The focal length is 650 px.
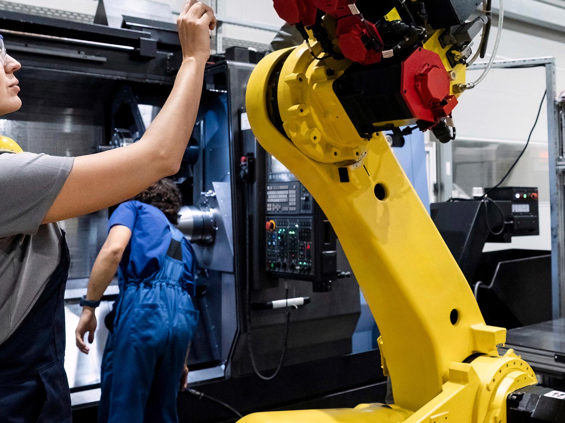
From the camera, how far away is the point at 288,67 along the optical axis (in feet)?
5.81

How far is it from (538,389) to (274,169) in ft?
5.95

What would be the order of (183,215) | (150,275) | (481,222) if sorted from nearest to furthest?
(150,275) → (183,215) → (481,222)

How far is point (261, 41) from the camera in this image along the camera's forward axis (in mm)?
6105

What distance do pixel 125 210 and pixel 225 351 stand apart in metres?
0.99

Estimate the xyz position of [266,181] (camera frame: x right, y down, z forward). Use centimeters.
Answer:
(-8, -16, 338)

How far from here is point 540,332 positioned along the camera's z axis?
370 cm

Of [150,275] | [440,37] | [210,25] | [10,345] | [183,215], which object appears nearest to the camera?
[10,345]

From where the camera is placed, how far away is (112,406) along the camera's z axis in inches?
111

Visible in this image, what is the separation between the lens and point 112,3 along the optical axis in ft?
11.6

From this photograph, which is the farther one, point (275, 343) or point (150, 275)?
point (275, 343)

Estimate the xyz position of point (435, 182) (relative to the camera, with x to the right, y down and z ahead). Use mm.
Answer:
(1566, -298, 6657)

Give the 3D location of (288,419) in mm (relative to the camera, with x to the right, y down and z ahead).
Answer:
(14, 527, 1673)

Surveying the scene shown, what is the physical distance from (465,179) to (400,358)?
627 centimetres

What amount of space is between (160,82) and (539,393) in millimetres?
2374

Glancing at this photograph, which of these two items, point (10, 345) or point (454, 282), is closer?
point (10, 345)

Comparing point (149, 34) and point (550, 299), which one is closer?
point (149, 34)

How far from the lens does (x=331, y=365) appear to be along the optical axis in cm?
391

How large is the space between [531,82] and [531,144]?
0.81 metres

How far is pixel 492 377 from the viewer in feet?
5.95

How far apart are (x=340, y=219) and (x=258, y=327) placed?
1.79 meters

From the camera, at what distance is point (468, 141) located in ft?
25.0

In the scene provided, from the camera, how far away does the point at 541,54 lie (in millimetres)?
8585
